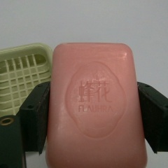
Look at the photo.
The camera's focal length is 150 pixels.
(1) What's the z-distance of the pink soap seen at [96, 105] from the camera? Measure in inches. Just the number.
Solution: 3.1
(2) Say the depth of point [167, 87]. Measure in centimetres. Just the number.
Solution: 22.4
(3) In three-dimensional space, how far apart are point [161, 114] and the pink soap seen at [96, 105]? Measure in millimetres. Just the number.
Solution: 30
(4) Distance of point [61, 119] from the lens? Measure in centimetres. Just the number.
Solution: 7.6
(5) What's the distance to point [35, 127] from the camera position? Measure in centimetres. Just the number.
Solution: 6.8
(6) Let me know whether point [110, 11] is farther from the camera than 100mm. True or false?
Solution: true
